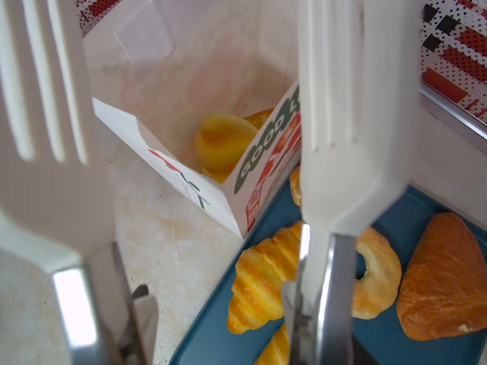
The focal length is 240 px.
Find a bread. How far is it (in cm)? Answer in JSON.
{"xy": [452, 297], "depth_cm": 25.9}
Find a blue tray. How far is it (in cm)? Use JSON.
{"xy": [215, 355], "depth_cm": 30.4}
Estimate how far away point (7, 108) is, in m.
0.04
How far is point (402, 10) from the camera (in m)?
0.05
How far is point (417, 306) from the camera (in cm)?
26.9
